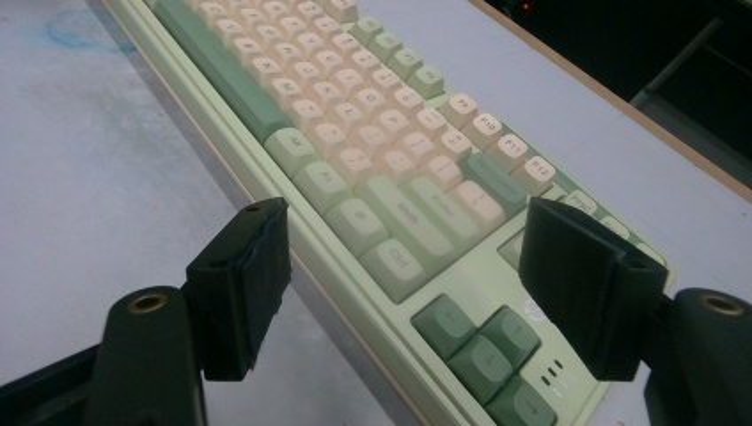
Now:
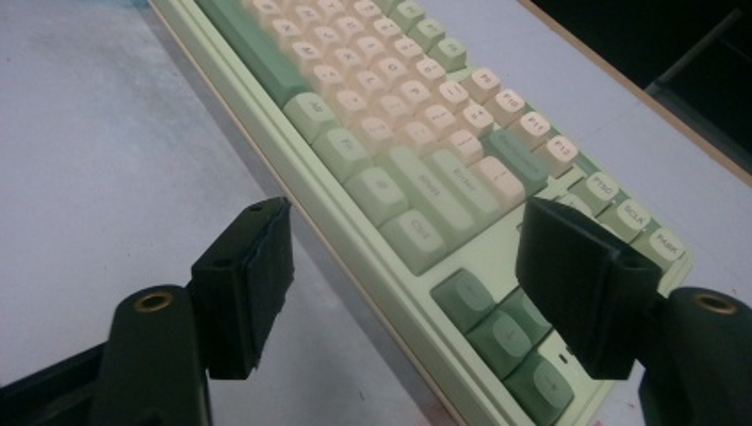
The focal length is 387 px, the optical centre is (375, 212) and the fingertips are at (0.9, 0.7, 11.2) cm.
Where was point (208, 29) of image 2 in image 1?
[191, 70]
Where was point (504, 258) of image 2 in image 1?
[484, 281]
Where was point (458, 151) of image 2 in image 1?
[436, 177]
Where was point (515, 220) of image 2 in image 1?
[495, 243]
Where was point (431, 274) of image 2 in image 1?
[411, 301]
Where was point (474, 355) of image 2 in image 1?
[455, 382]
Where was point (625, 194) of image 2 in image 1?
[605, 210]
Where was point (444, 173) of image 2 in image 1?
[422, 200]
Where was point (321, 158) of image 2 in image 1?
[302, 192]
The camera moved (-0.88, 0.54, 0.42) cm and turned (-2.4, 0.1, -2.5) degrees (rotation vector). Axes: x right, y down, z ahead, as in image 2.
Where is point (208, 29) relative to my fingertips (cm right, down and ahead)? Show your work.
In image 1: (191, 70)
Lens distortion: small
Without the rotation = (191, 70) rotated by (2.4, -0.1, 2.5) degrees = (194, 43)
Shift in x = 194 - 208 = -14 px
Pixels from centre = 194 - 375 = -181 px
Depth = (focal length · move right - pixels from centre · move ahead) / shift = (387 · (-0.88) - (-181) · 0.42) / (-14) = (-340.56 - (-76.02)) / (-14) = -264.54 / (-14) = 18.9 cm
Right of the camera ≈ -8.2 cm
Down from the camera ≈ -9.1 cm
From the fingertips = (right, down, depth) - fingertips = (-8.2, -9.1, 18.9) - (0.9, 0.7, 11.2) = (-9.1, -9.8, 7.7) cm
Between the fingers? no
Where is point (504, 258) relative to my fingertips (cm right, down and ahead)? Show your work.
In image 1: (484, 281)
Lens distortion: small
Without the rotation = (484, 281) rotated by (2.4, -0.1, 2.5) degrees = (480, 269)
Shift in x = 480 - 504 = -24 px
Pixels from centre = 480 - 375 = 105 px
Depth = (focal length · move right - pixels from centre · move ahead) / shift = (387 · (-0.88) - 105 · 0.42) / (-24) = (-340.56 - 44.1) / (-24) = -384.66 / (-24) = 16.0 cm
Right of the camera = (x - centre x) · depth / focal length = (504 - 375) · 16.0 / 387 = 5.3 cm
Down from the camera = (y - centre y) · depth / focal length = (258 - 212) · 16.0 / 387 = 1.9 cm
From the fingertips = (right, down, depth) - fingertips = (5.3, 1.9, 16.0) - (0.9, 0.7, 11.2) = (4.4, 1.2, 4.8) cm
Between the fingers? no
